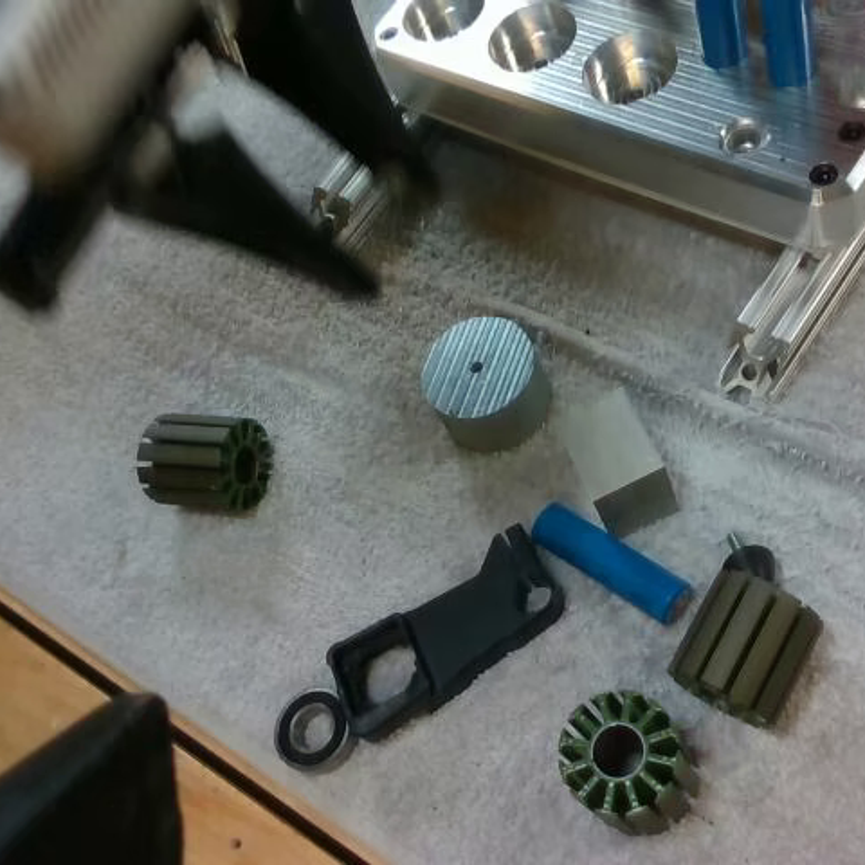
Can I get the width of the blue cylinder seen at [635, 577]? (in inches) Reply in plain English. The span of the blue cylinder seen at [635, 577] from edge to edge is 0.7 in.
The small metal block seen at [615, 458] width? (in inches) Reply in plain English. The width of the small metal block seen at [615, 458] is 1.1 in.
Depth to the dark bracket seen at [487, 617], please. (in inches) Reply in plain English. The camera is separated from the dark bracket seen at [487, 617] by 16.4 in.
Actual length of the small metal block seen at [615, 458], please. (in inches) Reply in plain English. The maximum extent of the small metal block seen at [615, 458] is roughly 2.0 in.
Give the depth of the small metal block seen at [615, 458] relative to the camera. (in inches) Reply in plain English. From the viewpoint of this photo, the small metal block seen at [615, 458] is 15.9 in away.
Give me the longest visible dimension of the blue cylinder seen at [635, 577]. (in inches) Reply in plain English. The object referred to as the blue cylinder seen at [635, 577] is roughly 2.6 in long.
